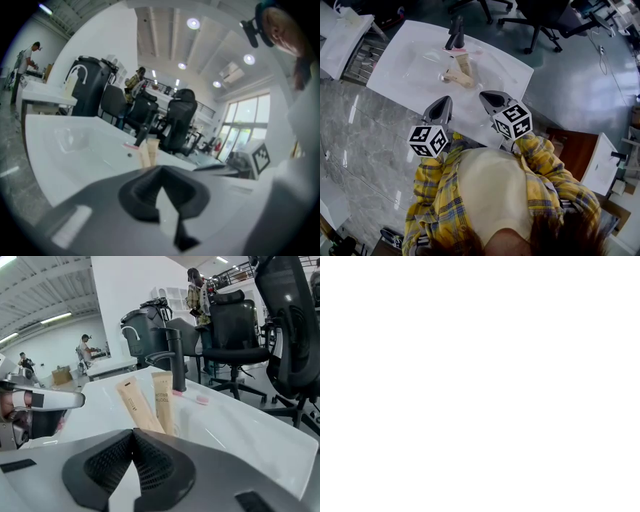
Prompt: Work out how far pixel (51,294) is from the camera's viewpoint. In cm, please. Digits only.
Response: 145

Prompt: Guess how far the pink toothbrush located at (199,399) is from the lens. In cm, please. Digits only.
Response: 28

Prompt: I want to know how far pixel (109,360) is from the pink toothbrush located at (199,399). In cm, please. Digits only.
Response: 114

